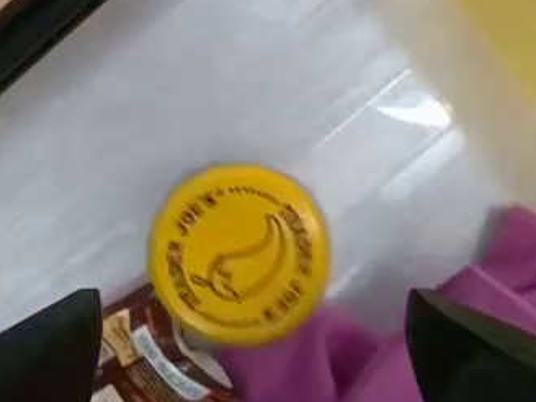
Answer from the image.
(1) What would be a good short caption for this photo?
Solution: A gripper hovers over a round Trader Joe's lid, with a brown packet and some soft material nearby.
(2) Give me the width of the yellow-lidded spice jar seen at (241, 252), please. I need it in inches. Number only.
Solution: 3.1
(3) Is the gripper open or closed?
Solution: It is open.
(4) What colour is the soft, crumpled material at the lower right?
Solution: The crumpled material is a pinkish purple.
